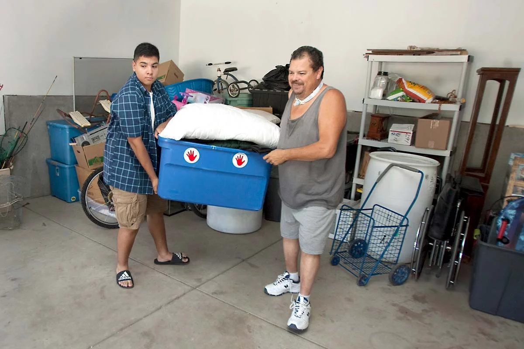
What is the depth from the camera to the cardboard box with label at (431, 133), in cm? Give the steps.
Edges: (415, 131), (450, 131)
Real span parallel to the image plane ≈ 28.0 cm
Span in the image = 450 - 415 = 35 px
Focal length ≈ 390 px
Distance from the camera = focal length × real span / span in the image = 390 × 28.0 / 35 = 312.0 cm
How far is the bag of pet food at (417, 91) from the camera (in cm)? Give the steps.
Edges: (396, 82), (435, 96)
Real span parallel to the image plane ≈ 34.7 cm
Span in the image = √((435 - 396)² + (96 - 82)²) = 41 px
Distance from the camera = focal length × real span / span in the image = 390 × 34.7 / 41 = 330.1 cm
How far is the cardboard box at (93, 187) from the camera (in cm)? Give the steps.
Edges: (76, 165), (103, 203)
Real span parallel to the image plane ≈ 41.2 cm
Span in the image = √((103 - 76)² + (203 - 165)²) = 47 px
Distance from the camera = focal length × real span / span in the image = 390 × 41.2 / 47 = 341.9 cm
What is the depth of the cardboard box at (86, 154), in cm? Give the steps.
Edges: (72, 146), (104, 146)
Real span parallel to the image plane ≈ 30.7 cm
Span in the image = 104 - 72 = 32 px
Distance from the camera = focal length × real span / span in the image = 390 × 30.7 / 32 = 374.2 cm
